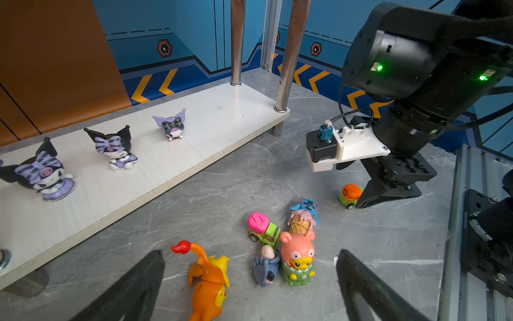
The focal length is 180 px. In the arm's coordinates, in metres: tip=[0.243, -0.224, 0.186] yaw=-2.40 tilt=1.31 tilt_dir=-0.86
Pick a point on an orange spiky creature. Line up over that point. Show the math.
Orange spiky creature: pixel (209, 295)
Going straight down, the gripper lands: below the picture
Offset right in the picture ≈ -0.031 m
Offset up in the picture ≈ 0.016 m
Picture right, in the arm's axes = (cos(yaw), sin(yaw)) = (cos(-2.40), sin(-2.40)) = (-0.737, -0.675)
Picture up, in the arm's axes = (-sin(yaw), cos(yaw)) = (0.675, -0.737)
Move = offset right × picture right + offset up × picture up = -0.031 × (-0.737, -0.675) + 0.016 × (0.675, -0.737) = (0.034, 0.009) m
Target = tip + move = (0.243, -0.224) + (0.034, 0.009) = (0.277, -0.215) m
Distance to move = √(0.034² + 0.009²) = 0.035 m
Lined up before the move (within 0.02 m)? 0.035 ≥ 0.02, so no
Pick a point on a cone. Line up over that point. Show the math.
Cone: pixel (300, 225)
Going straight down, the gripper lands: below the picture
Offset right in the picture ≈ 0.090 m
Offset up in the picture ≈ 0.098 m
Picture right, in the arm's axes = (cos(yaw), sin(yaw)) = (cos(-2.40), sin(-2.40)) = (-0.737, -0.675)
Picture up, in the arm's axes = (-sin(yaw), cos(yaw)) = (0.675, -0.737)
Move = offset right × picture right + offset up × picture up = 0.090 × (-0.737, -0.675) + 0.098 × (0.675, -0.737) = (0.000, -0.133) m
Target = tip + move = (0.243, -0.224) + (0.000, -0.133) = (0.243, -0.357) m
Distance to move = √(0.000² + (-0.133)²) = 0.133 m
Lined up before the move (within 0.02 m)? 0.133 ≥ 0.02, so no
